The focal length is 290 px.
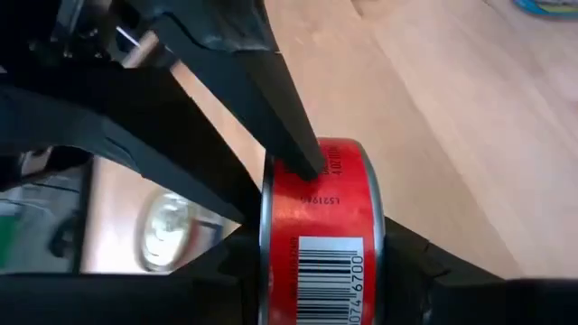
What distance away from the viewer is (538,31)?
16.6 cm

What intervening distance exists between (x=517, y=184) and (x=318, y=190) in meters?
0.129

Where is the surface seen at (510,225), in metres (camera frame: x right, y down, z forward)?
(0.113, 0.031, 0.149)

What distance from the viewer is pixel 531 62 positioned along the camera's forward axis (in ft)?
0.538

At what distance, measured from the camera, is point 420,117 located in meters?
0.194

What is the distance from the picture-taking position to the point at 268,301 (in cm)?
7.7

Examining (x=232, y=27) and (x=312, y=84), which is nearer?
(x=232, y=27)

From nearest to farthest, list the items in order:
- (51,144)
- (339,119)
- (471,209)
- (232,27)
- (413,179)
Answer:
(232,27) < (51,144) < (471,209) < (413,179) < (339,119)

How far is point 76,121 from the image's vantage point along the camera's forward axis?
82 mm

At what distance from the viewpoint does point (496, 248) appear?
0.150 meters

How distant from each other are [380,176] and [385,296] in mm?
129

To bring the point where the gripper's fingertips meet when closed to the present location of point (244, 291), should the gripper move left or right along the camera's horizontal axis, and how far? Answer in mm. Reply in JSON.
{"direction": "left", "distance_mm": 19}

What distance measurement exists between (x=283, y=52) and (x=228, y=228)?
7.39 inches

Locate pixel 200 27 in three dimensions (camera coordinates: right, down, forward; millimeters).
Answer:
(-21, -31, 65)

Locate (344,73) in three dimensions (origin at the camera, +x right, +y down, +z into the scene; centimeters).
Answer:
(4.4, -7.8, 24.6)

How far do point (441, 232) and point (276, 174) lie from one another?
125mm

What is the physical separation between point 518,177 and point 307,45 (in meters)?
0.209

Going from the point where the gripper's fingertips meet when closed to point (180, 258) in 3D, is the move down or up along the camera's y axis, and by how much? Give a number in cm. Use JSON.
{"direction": "down", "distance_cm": 6.2}

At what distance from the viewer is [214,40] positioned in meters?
0.066

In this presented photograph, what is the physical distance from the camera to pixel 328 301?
78 mm

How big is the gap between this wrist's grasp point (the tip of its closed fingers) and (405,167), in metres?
0.105

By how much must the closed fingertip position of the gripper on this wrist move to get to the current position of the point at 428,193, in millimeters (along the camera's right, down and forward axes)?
(73, -2, 68)

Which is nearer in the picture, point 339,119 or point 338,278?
point 338,278

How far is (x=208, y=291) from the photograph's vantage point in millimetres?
39

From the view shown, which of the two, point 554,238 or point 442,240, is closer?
point 554,238

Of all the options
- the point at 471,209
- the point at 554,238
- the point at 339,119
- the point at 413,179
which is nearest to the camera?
the point at 554,238

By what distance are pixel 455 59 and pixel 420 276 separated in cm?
17.9
